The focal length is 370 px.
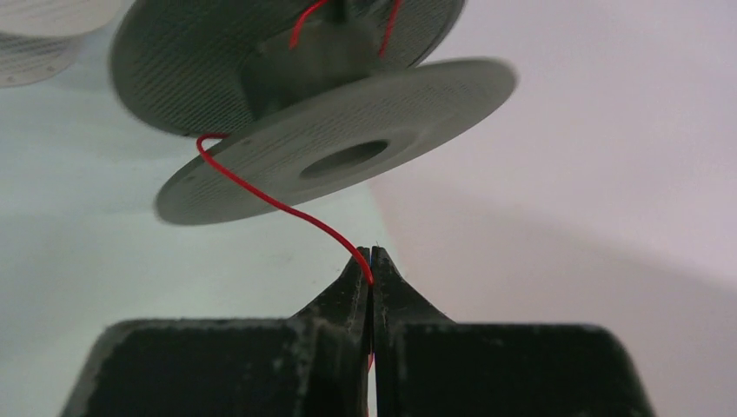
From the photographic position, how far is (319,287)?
0.472 meters

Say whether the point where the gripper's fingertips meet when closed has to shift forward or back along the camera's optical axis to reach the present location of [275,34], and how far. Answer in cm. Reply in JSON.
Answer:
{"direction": "forward", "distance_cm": 2.5}

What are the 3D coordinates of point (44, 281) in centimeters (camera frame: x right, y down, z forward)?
(-21.0, 4.6, 23.8)

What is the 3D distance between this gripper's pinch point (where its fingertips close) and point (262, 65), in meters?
0.107

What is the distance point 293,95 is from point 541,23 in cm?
52.8

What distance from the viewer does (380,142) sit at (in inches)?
7.96

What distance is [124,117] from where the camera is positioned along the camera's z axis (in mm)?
324

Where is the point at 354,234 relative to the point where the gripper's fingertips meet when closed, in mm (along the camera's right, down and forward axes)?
(-27, 22, 441)

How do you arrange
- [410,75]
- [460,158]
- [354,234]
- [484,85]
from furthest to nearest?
[460,158], [354,234], [484,85], [410,75]

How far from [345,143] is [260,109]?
0.056 metres

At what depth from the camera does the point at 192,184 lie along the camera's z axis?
152mm

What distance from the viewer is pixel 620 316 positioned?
592mm

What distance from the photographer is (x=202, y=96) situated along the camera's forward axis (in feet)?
0.644

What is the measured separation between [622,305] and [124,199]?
0.684 meters

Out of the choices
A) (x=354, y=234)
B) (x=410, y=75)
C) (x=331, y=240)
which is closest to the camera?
(x=410, y=75)

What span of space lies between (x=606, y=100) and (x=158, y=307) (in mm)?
621

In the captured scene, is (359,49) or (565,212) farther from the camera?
(565,212)

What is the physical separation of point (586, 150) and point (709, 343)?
341 mm

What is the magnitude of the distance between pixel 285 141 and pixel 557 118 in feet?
1.806

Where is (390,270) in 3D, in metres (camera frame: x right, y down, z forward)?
(0.006, 0.018, 0.113)

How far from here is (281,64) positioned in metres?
0.178

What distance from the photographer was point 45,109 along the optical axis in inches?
10.74

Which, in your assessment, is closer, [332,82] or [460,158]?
[332,82]

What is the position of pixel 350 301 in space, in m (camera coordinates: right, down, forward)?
(-0.005, 0.022, 0.089)

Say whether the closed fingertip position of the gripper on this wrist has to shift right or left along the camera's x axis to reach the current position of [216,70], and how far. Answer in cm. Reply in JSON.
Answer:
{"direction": "left", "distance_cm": 7.5}

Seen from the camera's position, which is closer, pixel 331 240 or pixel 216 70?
pixel 216 70

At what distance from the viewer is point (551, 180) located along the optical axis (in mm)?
594
